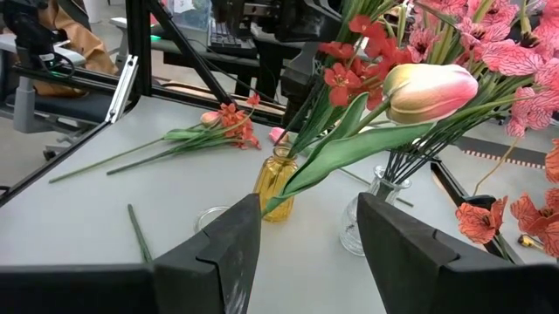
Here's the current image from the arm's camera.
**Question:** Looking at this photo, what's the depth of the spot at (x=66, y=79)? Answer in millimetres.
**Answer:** Around 638 mm.

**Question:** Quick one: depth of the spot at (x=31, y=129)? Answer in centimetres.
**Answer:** Around 108 cm.

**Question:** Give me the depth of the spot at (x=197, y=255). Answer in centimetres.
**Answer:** Around 6 cm.

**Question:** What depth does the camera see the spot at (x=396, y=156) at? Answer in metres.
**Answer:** Around 0.35 m.

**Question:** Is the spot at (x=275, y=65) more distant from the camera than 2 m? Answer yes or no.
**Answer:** No.

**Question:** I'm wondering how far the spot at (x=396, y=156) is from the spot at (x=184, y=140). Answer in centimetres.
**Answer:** Around 40 cm.

